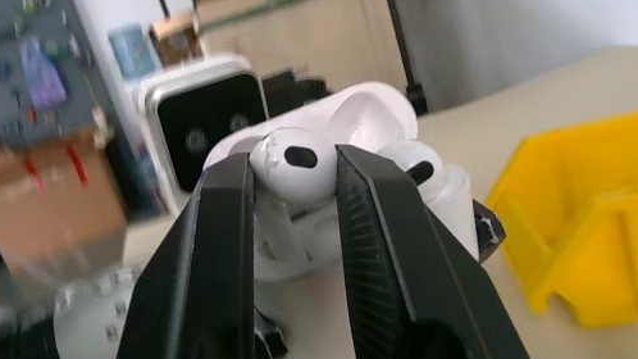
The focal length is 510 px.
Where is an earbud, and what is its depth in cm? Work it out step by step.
Position in the image: (294, 162)
Endpoints: (293, 128), (293, 204)
Span in pixels = 204 - 128 = 76 px
Real span ≈ 1.5 cm
Depth = focal length × real span / span in pixels = 510 × 1.5 / 76 = 10.1 cm
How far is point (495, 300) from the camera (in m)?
0.063
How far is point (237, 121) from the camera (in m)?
0.194
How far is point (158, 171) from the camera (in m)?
0.196
